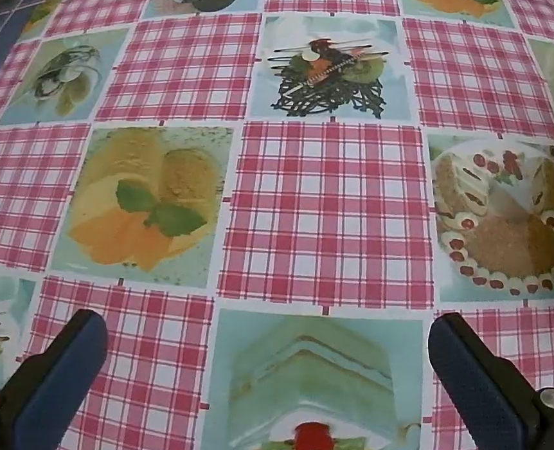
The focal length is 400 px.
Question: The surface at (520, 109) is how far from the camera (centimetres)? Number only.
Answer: 24.7

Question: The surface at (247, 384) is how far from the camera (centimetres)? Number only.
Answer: 19.3

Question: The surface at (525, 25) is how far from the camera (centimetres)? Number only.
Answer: 28.1

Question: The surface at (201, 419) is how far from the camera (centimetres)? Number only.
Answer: 18.6

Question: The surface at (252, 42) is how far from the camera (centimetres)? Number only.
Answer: 29.3

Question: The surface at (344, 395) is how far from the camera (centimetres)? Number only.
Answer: 18.7

